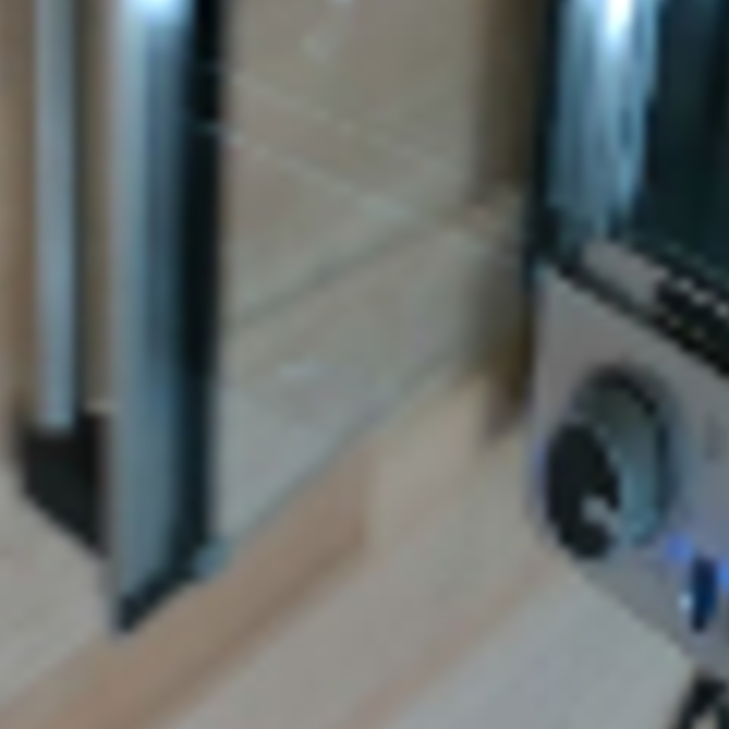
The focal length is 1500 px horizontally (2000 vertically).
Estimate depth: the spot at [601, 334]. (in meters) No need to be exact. 0.44 meters
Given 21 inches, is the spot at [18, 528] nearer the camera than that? yes
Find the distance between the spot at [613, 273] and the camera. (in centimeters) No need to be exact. 45 centimeters
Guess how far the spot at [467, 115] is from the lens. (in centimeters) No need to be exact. 44 centimeters
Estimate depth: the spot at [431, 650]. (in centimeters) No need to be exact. 51 centimeters
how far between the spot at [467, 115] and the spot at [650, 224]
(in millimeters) 61 millimeters
